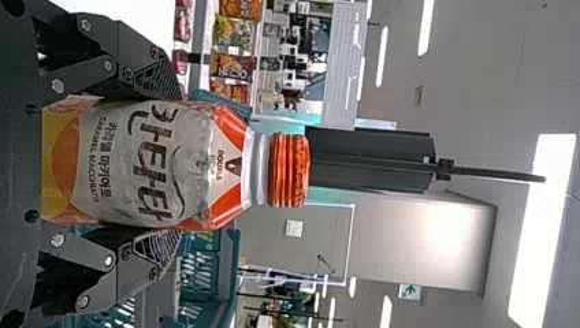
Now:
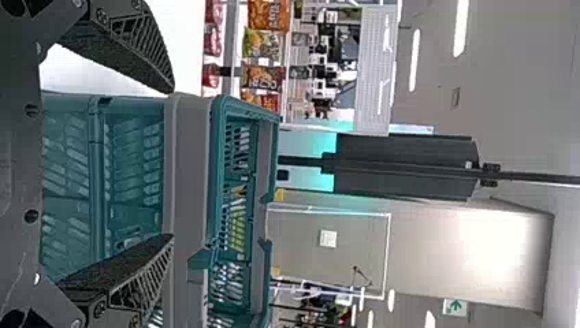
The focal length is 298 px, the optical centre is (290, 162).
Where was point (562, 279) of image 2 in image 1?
[500, 263]
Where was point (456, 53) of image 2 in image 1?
[420, 52]
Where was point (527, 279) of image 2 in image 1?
[472, 264]
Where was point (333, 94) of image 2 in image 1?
[302, 86]
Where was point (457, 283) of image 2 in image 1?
[411, 269]
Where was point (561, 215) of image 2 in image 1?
[503, 206]
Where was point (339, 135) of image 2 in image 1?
[308, 128]
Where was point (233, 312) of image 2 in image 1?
[201, 300]
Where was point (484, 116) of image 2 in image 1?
[443, 114]
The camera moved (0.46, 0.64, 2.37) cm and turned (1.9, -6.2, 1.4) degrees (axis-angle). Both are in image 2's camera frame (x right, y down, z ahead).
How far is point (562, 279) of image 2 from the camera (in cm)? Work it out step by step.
Match in image 1: (500, 263)
Lens distortion: small
Corrected for the turn = (500, 263) rotated by (-1.9, 6.2, -1.4) degrees = (558, 278)
Shift in x = 558 − 562 = -4 px, too small to triangulate
Depth ≈ 193.3 cm
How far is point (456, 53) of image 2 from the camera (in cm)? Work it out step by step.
Match in image 1: (420, 52)
Lens distortion: small
Corrected for the turn = (420, 52) rotated by (-1.9, 6.2, -1.4) degrees = (456, 54)
Shift in y = 54 − 53 = 1 px, too small to triangulate
Depth ≈ 401.3 cm
